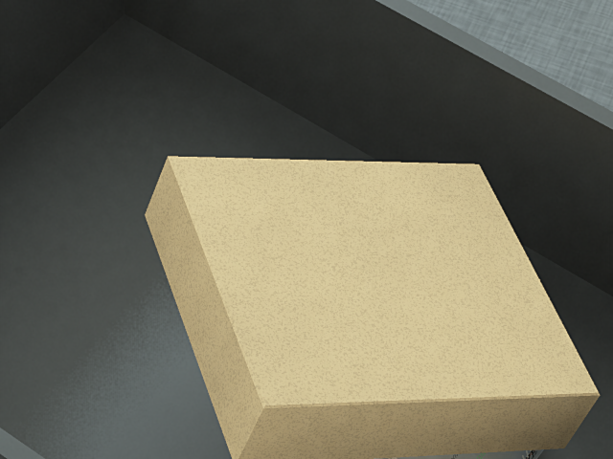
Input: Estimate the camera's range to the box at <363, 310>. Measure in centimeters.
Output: 78.4 cm
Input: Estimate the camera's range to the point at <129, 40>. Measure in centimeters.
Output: 104.0 cm
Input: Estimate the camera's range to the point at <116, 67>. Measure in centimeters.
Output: 102.9 cm
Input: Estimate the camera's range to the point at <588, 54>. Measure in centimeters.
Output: 104.6 cm
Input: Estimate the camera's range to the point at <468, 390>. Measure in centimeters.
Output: 77.1 cm
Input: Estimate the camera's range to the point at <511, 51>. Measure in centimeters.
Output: 104.6 cm
